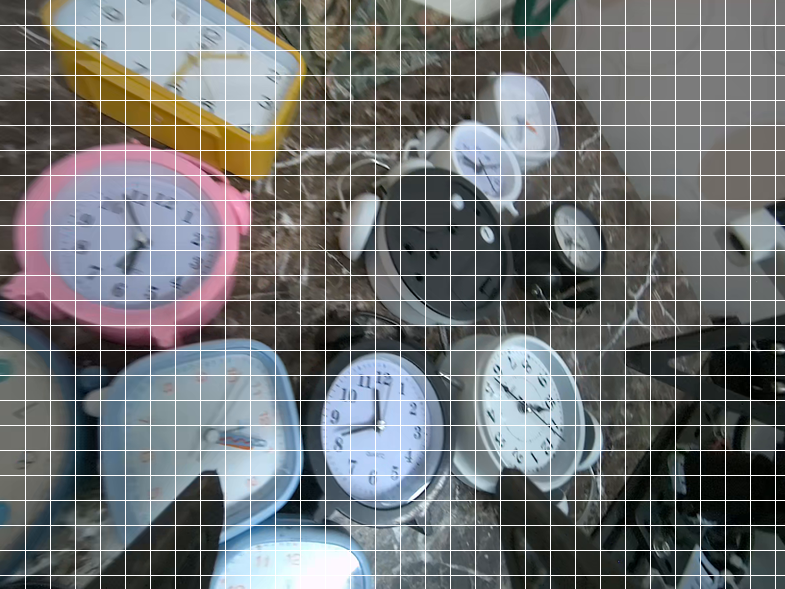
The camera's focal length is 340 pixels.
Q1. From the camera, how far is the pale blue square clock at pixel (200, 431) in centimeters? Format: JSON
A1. {"value_cm": 17.7}

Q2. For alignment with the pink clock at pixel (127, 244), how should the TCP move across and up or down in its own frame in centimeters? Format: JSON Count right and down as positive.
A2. {"right_cm": -13.3, "down_cm": -2.8}

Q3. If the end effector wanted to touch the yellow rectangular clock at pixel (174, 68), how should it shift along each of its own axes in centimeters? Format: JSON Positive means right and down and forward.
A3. {"right_cm": -12.7, "down_cm": -11.7, "forward_cm": 21.1}

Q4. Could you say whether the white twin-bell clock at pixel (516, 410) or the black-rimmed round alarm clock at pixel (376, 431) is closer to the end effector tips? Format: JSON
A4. {"value": "black-rimmed round alarm clock"}

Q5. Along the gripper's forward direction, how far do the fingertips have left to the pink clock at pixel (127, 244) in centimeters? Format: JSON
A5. {"value_cm": 12.3}

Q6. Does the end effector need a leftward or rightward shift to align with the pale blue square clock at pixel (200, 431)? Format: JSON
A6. {"value": "left"}

